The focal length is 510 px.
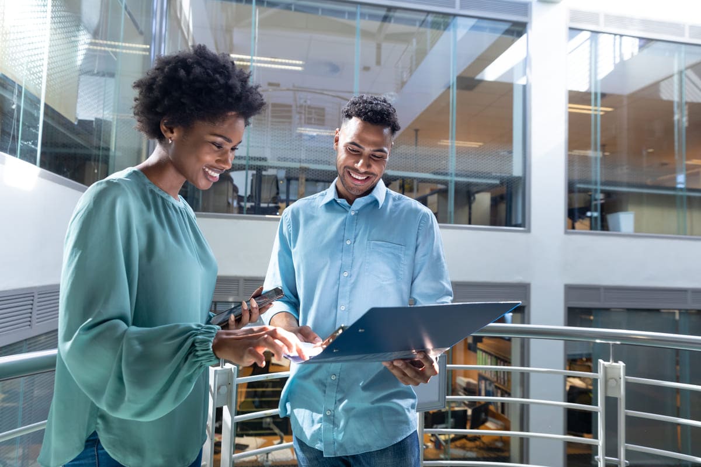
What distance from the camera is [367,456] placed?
120cm

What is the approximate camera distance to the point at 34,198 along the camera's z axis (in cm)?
331

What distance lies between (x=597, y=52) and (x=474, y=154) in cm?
221

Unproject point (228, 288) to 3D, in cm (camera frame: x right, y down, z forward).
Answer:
(-141, 63, 583)

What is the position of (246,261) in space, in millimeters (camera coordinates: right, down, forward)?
(-1207, 330, 5887)

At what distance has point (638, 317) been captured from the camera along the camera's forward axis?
21.7ft

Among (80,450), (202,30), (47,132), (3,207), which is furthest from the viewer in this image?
(202,30)

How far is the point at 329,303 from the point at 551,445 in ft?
20.0

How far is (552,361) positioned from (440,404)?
5453 mm

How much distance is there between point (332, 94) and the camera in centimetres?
628

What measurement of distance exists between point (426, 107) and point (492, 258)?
2113 millimetres

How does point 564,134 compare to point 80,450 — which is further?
point 564,134

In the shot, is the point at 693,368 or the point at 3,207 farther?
the point at 693,368

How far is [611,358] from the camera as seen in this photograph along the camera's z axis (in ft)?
6.53

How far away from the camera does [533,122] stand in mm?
6602

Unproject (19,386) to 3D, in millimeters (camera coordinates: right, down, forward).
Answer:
(-1991, 922, 3041)

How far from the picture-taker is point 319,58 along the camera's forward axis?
631 cm

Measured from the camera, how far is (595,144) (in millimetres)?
6812

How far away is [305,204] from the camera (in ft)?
4.64

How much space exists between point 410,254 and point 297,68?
540 cm

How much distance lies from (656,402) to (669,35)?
4.94 meters

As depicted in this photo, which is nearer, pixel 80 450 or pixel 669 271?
pixel 80 450

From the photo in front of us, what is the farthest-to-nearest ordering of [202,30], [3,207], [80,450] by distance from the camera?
[202,30] → [3,207] → [80,450]
